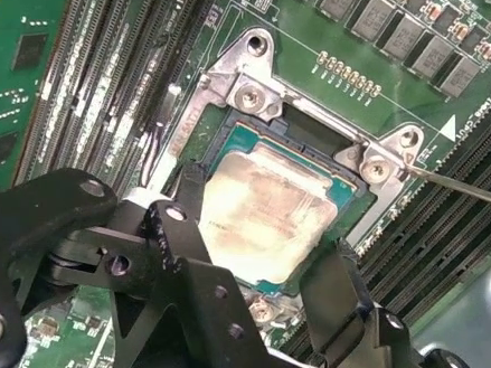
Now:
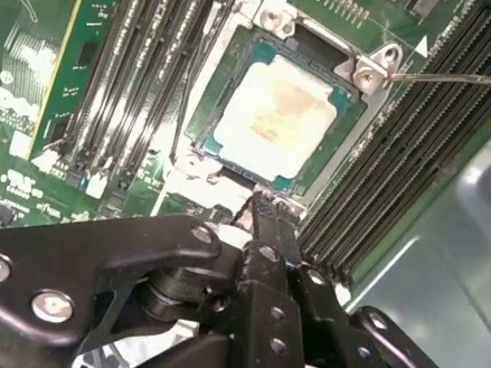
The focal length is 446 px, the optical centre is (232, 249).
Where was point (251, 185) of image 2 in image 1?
hidden
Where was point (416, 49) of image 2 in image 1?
[441, 132]
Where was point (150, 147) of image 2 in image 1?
hidden
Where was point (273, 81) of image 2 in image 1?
[255, 174]
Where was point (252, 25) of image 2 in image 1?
[225, 104]
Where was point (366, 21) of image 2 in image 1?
[377, 98]
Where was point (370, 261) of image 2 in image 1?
hidden
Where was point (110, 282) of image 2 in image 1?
on the gripper
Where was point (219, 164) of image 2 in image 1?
hidden
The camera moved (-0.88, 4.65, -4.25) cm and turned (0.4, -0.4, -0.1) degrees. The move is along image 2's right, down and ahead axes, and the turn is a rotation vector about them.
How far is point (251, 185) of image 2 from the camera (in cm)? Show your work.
Same point in image 1: hidden, so can't triangulate
Depth ≈ 21.3 cm
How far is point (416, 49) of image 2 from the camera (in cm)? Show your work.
Same point in image 1: (441, 132)
Lens distortion: small
Corrected for the turn = (441, 132) rotated by (-0.4, 0.4, 0.1) degrees = (445, 135)
Shift in y = 135 - 49 = 86 px
Pixels from centre = 135 - 249 = -114 px
Depth = (focal length * move down - pixels from centre * move ahead) / shift = (446 * 4.65 - (-114) * (-4.25)) / 86 = (2073.9 - 484.5) / 86 = 1589.4 / 86 = 18.5 cm
